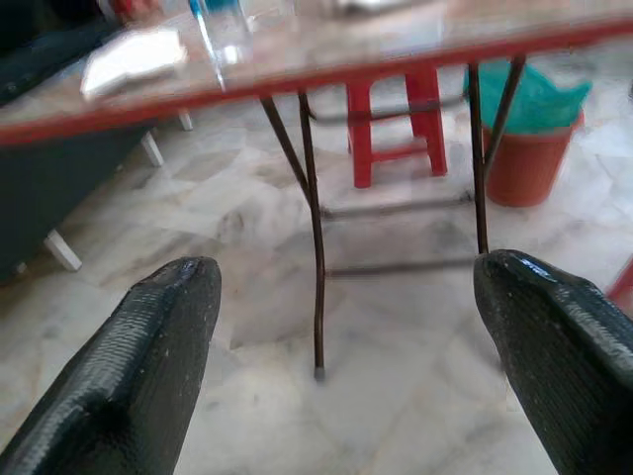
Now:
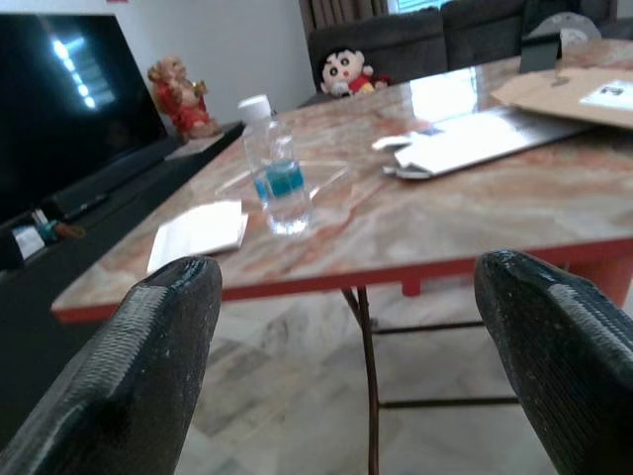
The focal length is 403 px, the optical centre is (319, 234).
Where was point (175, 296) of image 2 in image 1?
on the gripper
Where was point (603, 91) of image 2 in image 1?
out of view
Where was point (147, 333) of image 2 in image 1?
on the gripper
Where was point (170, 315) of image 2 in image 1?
on the gripper
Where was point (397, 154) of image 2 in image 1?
out of view
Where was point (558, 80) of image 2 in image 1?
out of view
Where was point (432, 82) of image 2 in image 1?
out of view
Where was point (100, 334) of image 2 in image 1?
on the gripper
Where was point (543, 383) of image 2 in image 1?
on the gripper
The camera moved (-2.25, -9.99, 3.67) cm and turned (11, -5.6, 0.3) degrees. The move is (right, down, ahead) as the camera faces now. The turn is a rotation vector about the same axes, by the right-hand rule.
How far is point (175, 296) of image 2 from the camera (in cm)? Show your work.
Match in image 1: it moves with the camera, so can't triangulate
Depth by eye ≈ 7.2 cm
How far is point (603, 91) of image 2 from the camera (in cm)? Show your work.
Match in image 1: out of view, so can't triangulate
Depth by eye ≈ 46.1 cm
